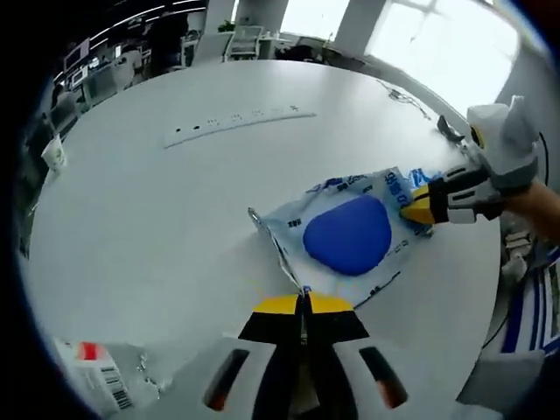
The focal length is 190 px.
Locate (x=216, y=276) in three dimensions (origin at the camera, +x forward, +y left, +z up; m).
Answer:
(0.147, 0.071, -0.054)

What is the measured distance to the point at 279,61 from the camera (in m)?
0.640

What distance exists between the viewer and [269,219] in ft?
0.581

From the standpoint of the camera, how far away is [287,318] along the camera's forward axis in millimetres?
84

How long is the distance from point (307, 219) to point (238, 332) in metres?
0.126

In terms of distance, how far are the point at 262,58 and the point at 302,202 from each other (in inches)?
123.12

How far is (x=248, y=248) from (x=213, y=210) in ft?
0.184

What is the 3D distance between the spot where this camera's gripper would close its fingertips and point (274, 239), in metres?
0.050

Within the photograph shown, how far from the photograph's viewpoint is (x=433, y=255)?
21.4 cm

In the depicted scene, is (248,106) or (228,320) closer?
(228,320)

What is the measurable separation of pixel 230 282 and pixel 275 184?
12.3 centimetres

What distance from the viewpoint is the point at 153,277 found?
0.128 m

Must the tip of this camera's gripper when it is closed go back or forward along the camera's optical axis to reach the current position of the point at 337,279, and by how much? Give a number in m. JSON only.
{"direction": "forward", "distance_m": 0.037}

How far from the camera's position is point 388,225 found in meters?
0.202

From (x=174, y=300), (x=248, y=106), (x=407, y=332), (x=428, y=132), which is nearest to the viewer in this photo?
(x=174, y=300)

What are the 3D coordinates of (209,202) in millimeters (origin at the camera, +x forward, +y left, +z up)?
(185, 94, 14)

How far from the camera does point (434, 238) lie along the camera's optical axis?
9.14 inches

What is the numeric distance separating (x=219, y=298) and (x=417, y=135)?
66.3 cm

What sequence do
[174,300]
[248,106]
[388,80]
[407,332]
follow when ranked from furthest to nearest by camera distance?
[388,80] → [248,106] → [407,332] → [174,300]

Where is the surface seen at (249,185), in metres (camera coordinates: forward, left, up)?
(0.208, 0.054, 0.034)

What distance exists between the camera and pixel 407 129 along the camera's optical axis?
465 millimetres

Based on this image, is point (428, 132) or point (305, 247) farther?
point (428, 132)

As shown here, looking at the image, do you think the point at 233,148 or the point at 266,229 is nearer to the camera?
the point at 266,229

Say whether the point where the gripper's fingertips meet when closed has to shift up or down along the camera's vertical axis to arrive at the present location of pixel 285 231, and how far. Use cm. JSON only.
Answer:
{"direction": "up", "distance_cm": 3.6}

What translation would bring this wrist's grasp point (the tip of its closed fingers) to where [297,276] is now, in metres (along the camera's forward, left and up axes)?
(0.030, -0.004, -0.002)

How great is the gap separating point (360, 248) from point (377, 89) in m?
0.937

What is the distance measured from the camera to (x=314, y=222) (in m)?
0.184
